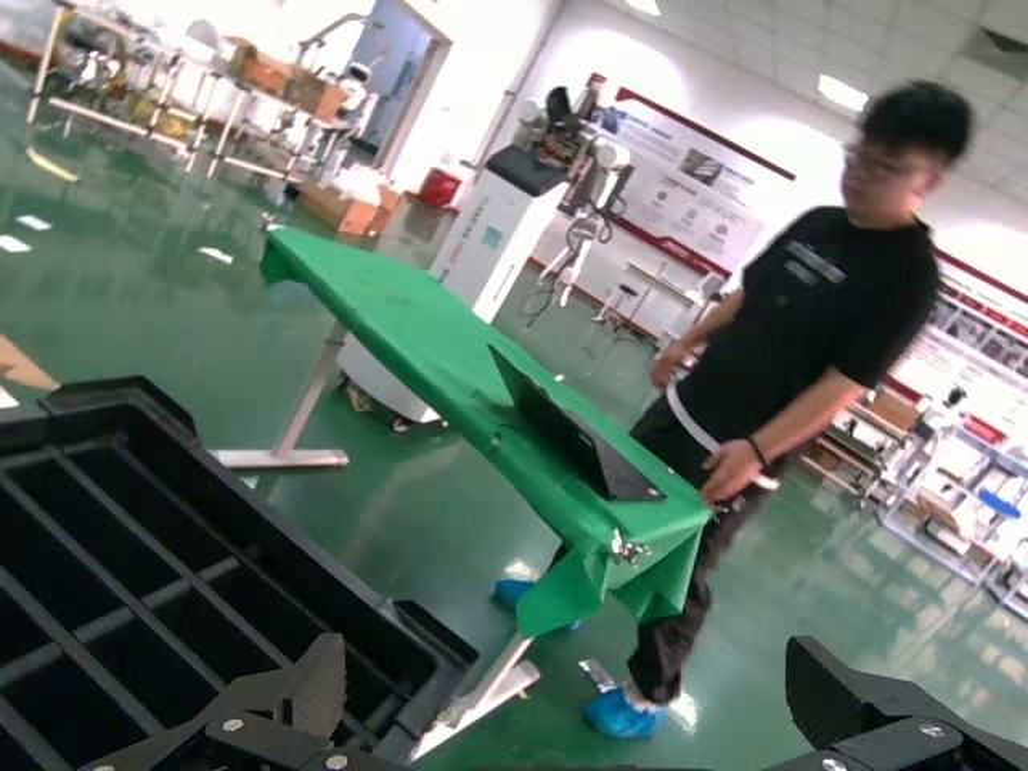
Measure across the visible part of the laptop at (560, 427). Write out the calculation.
Real size ~ 37.3 cm
Edges: (500, 373), (640, 501)
Size in pixels = sqrt((640 - 500)**2 + (501 - 373)**2) = 190 px
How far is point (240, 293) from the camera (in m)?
2.94
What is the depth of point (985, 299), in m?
5.92
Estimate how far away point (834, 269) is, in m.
1.38
